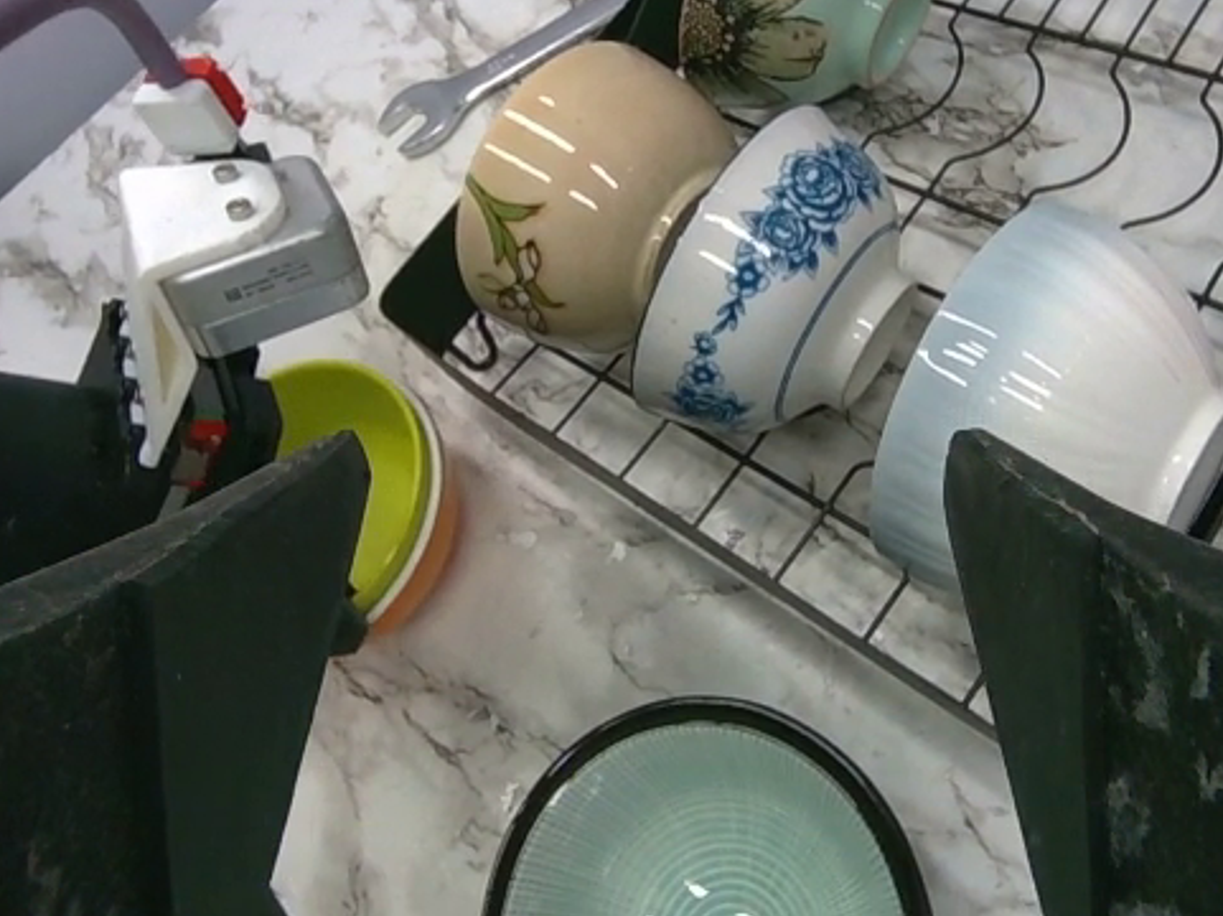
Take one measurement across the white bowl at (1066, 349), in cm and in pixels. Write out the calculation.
Actual span ≈ 8.5 cm
Opposite edges: (915, 351), (1204, 496)
Span in the image = √((1204 - 915)² + (496 - 351)²) = 323 px
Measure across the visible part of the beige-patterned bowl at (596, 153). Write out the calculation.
Actual span ≈ 10.3 cm
Opposite edges: (513, 321), (652, 61)
Span in the image = √((652 - 513)² + (321 - 61)²) = 295 px
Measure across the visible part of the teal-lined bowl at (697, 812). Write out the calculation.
Actual span ≈ 10.4 cm
Opposite edges: (519, 812), (891, 812)
Span in the image = 891 - 519 = 372 px
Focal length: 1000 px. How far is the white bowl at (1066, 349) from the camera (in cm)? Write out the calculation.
Distance from the camera = focal length × actual span / span in the image = 1000 × 8.5 / 323 = 26.3 cm
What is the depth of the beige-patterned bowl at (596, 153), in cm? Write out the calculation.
Distance from the camera = focal length × actual span / span in the image = 1000 × 10.3 / 295 = 34.9 cm
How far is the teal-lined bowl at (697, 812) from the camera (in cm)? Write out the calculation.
Distance from the camera = focal length × actual span / span in the image = 1000 × 10.4 / 372 = 28.0 cm
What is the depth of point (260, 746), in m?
0.114
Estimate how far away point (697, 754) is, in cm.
27.9
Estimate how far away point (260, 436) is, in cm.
25.4
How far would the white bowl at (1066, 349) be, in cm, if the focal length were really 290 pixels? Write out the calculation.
Distance from the camera = focal length × actual span / span in the image = 290 × 8.5 / 323 = 7.6 cm
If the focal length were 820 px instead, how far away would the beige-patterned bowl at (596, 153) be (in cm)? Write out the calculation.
Distance from the camera = focal length × actual span / span in the image = 820 × 10.3 / 295 = 28.6 cm
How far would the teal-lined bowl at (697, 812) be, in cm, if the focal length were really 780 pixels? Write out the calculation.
Distance from the camera = focal length × actual span / span in the image = 780 × 10.4 / 372 = 21.8 cm
